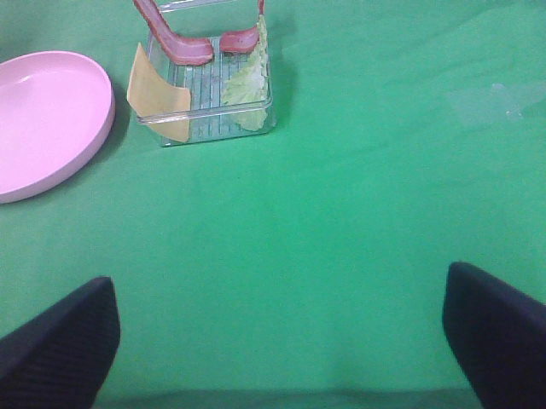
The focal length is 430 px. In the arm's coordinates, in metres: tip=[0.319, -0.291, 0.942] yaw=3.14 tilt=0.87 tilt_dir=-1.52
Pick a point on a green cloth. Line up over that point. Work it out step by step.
Green cloth: at (277, 260)
Going straight down, the gripper lands at: (284, 376)
Gap right in the image ≈ -0.004 m
Gap up in the image ≈ 0.090 m
Image right, in the arm's axes = (cos(yaw), sin(yaw)) = (cos(3.14), sin(3.14)) = (-1.000, 0.002)
Image up, in the arm's axes = (-sin(yaw), cos(yaw)) = (-0.002, -1.000)
Move = gap right · image right + gap up · image up = -0.004 · (-1.000, 0.002) + 0.090 · (-0.002, -1.000) = (0.004, -0.090) m
Target = tip + move = (0.319, -0.291) + (0.004, -0.090) = (0.323, -0.381) m
Distance to move = √(0.004² + (-0.090)²) = 0.090 m
Lined up already (within 0.02 m)? 0.090 ≥ 0.02, so no
